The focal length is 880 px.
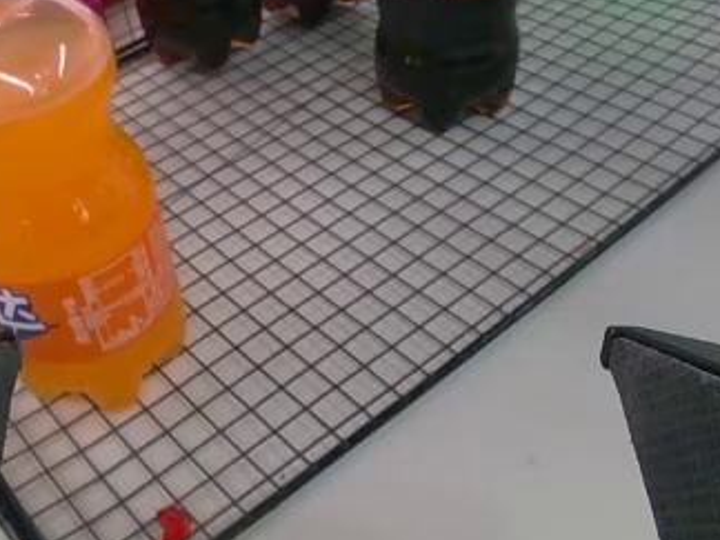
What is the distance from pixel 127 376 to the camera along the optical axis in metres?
0.276

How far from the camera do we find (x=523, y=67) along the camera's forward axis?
42.2cm

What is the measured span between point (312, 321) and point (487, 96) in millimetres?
136

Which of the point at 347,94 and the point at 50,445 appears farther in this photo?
the point at 347,94

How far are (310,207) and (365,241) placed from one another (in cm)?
3.1

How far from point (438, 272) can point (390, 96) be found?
3.90 inches

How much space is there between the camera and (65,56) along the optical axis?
214 millimetres

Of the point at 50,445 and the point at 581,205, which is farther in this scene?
the point at 581,205

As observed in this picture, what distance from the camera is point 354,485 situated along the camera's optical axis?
0.856ft

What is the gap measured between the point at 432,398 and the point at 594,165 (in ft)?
0.444

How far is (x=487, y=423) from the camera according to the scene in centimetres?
27.5

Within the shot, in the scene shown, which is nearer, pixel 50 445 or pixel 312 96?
pixel 50 445

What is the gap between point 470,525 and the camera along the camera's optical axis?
0.250m

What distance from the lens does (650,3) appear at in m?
0.456

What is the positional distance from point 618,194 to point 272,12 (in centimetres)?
22.0

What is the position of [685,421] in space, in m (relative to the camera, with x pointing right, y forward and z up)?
(0.033, 0.094, -0.015)

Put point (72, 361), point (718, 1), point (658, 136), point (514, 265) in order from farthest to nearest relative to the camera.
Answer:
point (718, 1)
point (658, 136)
point (514, 265)
point (72, 361)

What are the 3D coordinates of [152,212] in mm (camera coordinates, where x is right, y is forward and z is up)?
(-63, 261, 18)

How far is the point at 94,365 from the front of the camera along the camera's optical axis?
0.872ft

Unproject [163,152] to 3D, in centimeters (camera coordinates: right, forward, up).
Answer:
(-9.0, 39.2, 5.4)

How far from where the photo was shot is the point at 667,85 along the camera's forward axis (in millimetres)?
403

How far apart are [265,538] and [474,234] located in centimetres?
14.5

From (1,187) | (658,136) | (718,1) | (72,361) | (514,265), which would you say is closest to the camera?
(1,187)
